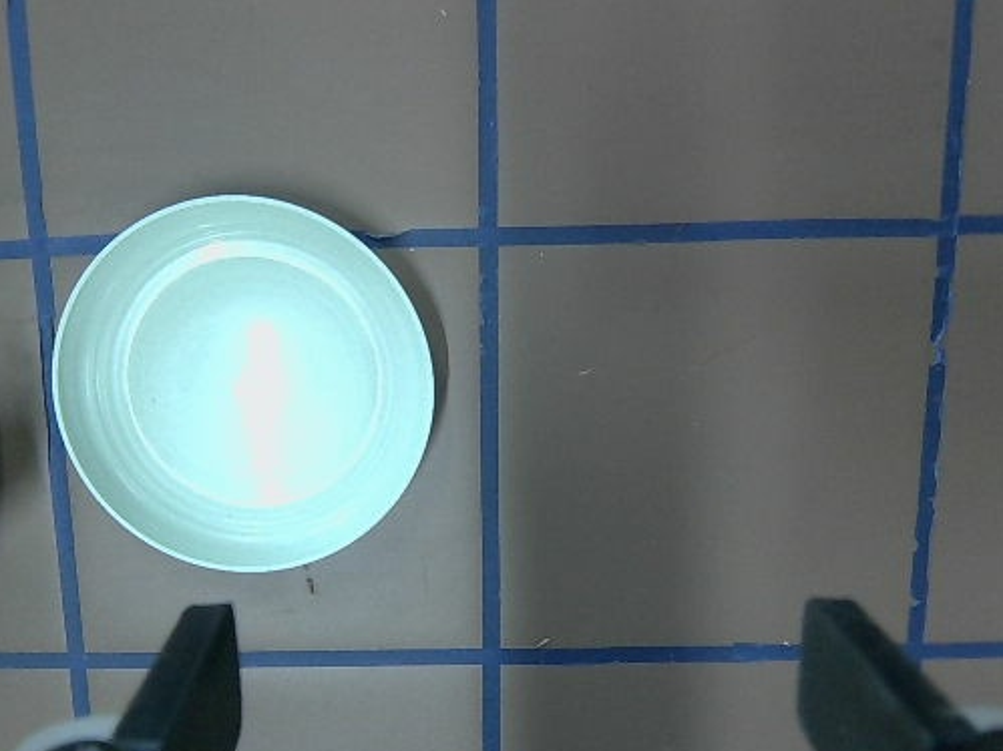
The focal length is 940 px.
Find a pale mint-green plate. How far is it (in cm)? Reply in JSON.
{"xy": [244, 376], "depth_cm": 50.2}
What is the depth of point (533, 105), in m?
0.48
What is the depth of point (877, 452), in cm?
50.8
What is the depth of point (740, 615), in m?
0.53
